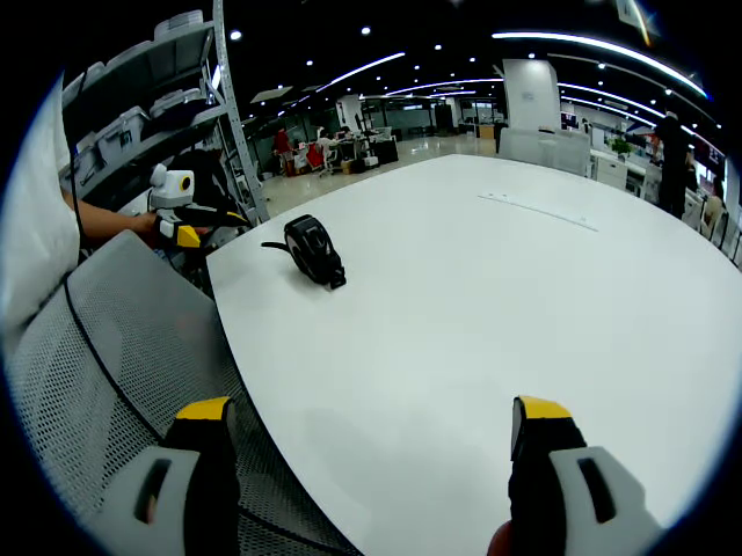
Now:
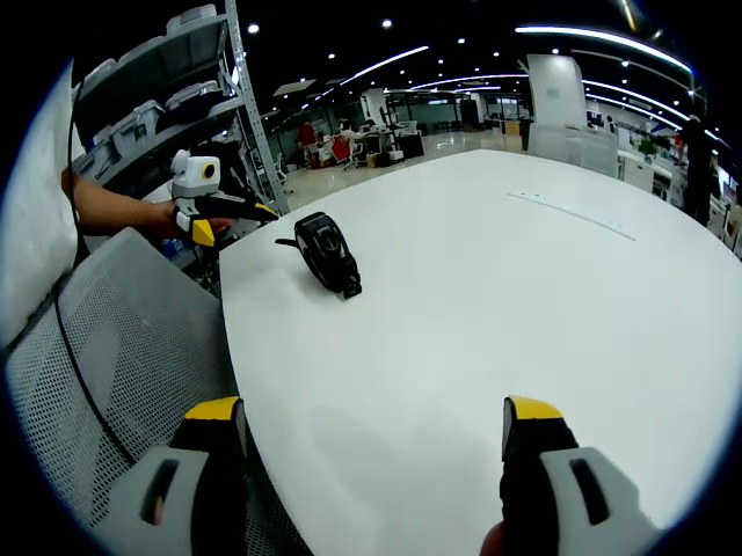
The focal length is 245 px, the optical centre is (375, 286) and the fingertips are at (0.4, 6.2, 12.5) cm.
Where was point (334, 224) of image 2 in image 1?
[320, 225]
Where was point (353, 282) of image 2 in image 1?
[339, 275]
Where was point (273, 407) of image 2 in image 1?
[271, 404]
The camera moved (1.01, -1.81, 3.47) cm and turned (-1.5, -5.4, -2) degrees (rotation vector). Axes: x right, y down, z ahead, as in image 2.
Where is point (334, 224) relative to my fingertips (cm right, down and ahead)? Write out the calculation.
Same point in image 1: (320, 225)
Lens distortion: too large to triangulate
Estimated depth ≈ 27.8 cm
Right of the camera ≈ -4.8 cm
Down from the camera ≈ -7.3 cm
Offset = (right, down, depth) − fingertips = (-4.8, -7.3, 27.8) − (0.4, 6.2, 12.5) = (-5.2, -13.5, 15.3) cm
Between the fingers? no
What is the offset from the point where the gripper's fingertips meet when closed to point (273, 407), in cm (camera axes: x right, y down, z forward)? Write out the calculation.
Same point in image 1: (271, 404)
Lens distortion: too large to triangulate
Estimated depth ≈ 18.3 cm
Right of the camera ≈ -9.0 cm
Down from the camera ≈ 10.6 cm
Offset = (right, down, depth) − fingertips = (-9.0, 10.6, 18.3) − (0.4, 6.2, 12.5) = (-9.4, 4.4, 5.8) cm
Between the fingers? no
